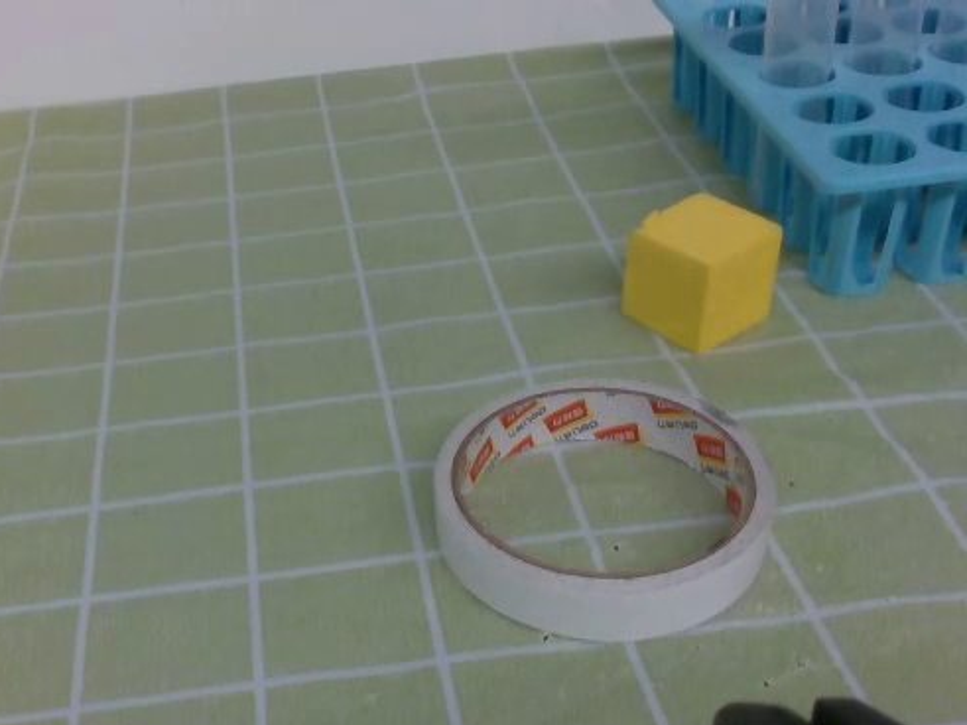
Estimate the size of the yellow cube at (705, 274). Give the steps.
True size ≈ 5.3 cm
Edge pixels: (631, 243), (771, 302)
Apparent size = √((771 - 631)² + (302 - 243)²) = 152 px
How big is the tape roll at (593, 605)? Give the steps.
True size ≈ 9.0 cm
Edge pixels: (436, 511), (773, 511)
Apparent size = 773 - 436 = 337 px
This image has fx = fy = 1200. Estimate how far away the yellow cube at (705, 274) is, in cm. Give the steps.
Depth = focal length × true size / apparent size = 1200 × 5.3 / 152 = 41.8 cm
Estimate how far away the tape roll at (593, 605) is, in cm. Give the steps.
Depth = focal length × true size / apparent size = 1200 × 9.0 / 337 = 32.0 cm
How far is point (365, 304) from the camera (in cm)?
46.1
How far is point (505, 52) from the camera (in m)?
0.639
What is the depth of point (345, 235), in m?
0.506
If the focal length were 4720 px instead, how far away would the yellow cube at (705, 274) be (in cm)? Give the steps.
Depth = focal length × true size / apparent size = 4720 × 5.3 / 152 = 164.6 cm
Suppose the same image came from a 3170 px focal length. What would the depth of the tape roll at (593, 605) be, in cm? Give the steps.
Depth = focal length × true size / apparent size = 3170 × 9.0 / 337 = 84.7 cm
